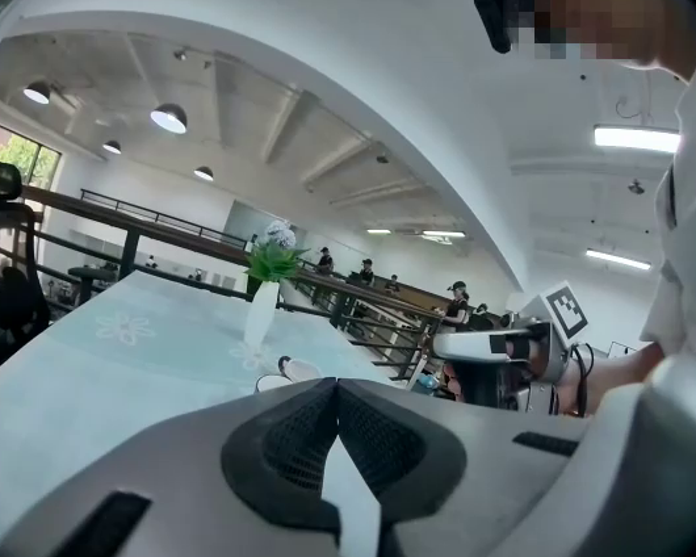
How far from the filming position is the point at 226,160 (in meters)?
4.41

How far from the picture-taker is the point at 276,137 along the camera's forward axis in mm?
3825

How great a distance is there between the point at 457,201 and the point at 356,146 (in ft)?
8.39

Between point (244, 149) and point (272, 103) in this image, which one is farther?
point (244, 149)

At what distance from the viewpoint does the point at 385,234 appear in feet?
19.59

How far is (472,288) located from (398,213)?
290.3 centimetres

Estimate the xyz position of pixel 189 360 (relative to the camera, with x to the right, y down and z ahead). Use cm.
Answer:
(-36.9, 19.3, 36.5)

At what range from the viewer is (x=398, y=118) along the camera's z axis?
1230mm

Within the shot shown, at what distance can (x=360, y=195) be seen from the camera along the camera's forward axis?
5247 mm

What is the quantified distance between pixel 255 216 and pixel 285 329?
582.1 centimetres

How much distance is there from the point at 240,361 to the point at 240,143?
19.332ft

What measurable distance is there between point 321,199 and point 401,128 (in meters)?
4.93

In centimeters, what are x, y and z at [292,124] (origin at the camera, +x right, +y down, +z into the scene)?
(-111.1, -320.1, 340.5)

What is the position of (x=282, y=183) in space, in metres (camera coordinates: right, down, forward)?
(-1.905, -2.848, 5.389)

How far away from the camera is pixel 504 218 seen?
2.52 meters

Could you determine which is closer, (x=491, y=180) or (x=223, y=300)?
(x=223, y=300)

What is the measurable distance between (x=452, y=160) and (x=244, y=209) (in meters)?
5.63

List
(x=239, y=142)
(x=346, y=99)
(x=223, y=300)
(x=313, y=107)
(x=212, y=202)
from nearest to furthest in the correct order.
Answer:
(x=223, y=300), (x=346, y=99), (x=313, y=107), (x=239, y=142), (x=212, y=202)

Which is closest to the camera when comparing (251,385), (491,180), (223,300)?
(251,385)

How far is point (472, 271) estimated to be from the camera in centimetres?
481.9

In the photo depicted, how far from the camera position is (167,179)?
3.87m

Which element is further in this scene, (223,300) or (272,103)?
(272,103)

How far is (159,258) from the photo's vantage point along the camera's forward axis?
3406 millimetres
